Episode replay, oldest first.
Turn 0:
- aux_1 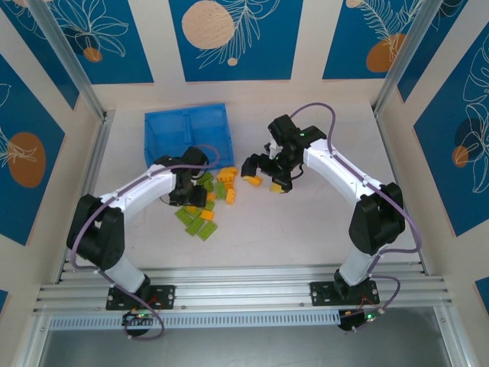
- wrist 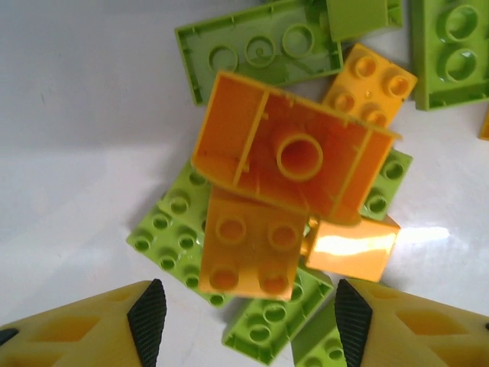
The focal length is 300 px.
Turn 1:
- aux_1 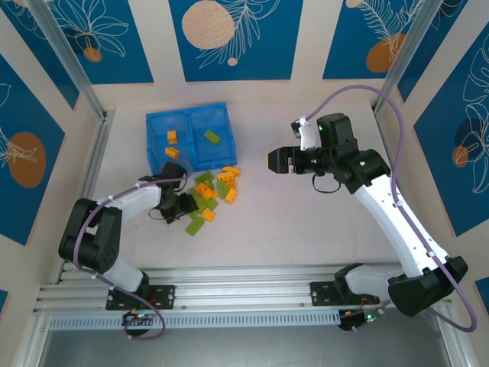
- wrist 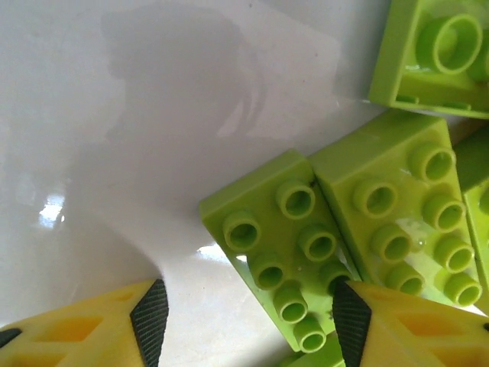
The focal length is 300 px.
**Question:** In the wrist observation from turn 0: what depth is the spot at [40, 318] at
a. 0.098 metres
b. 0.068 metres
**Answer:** b.

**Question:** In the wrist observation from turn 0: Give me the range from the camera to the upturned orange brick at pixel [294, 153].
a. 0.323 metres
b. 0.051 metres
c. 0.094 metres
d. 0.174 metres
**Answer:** c.

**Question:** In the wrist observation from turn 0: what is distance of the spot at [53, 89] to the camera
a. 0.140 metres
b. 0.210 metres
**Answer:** a.

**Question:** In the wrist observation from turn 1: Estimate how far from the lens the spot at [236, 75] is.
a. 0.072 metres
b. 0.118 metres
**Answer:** a.

